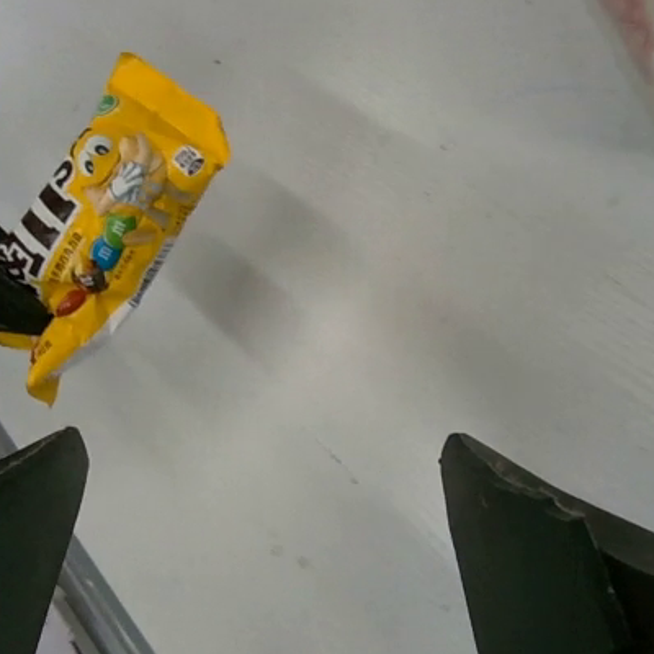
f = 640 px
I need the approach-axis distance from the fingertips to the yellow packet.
I'd say 4 in.
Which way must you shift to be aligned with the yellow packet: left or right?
Should be left.
